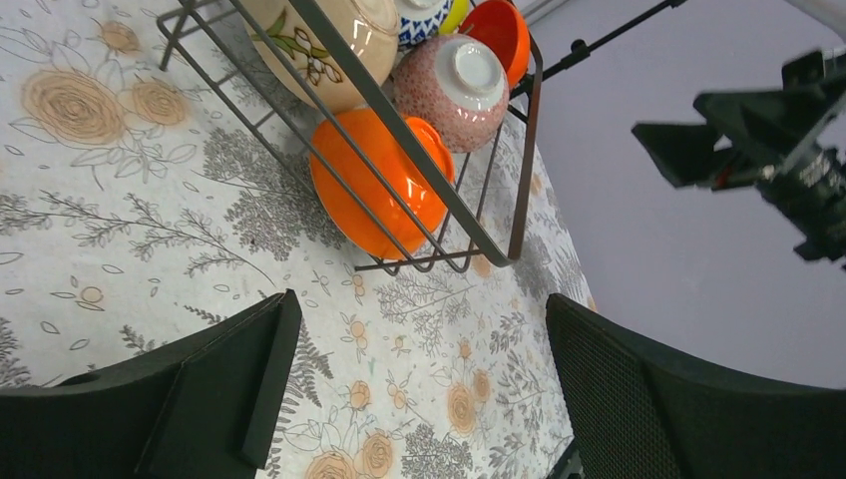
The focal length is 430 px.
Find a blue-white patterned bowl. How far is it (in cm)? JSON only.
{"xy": [421, 25], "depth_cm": 37.0}
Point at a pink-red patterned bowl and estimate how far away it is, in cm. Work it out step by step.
Location: (450, 82)
Edges: (411, 53), (500, 123)
Size in pixels = sqrt((500 - 411)^2 + (123 - 53)^2) = 113 px
Real size: about 10.3 cm
Depth = focal length * real size / size in pixels = 430 * 10.3 / 113 = 39.2 cm
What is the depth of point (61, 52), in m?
0.21
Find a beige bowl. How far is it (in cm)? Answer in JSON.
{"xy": [291, 37], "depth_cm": 27.0}
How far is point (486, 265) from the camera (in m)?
0.48
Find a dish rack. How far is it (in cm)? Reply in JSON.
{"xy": [480, 244], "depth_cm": 24.5}
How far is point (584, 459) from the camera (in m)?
0.11
